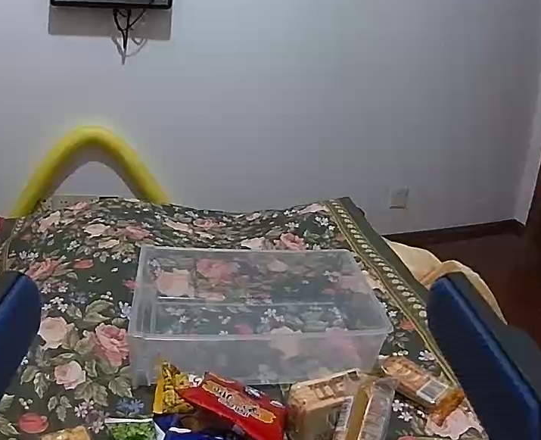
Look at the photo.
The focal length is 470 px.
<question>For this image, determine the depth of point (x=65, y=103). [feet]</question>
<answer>4.6</answer>
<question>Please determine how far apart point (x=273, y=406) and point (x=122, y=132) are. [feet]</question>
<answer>4.3</answer>
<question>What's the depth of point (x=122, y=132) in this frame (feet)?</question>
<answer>4.9</answer>
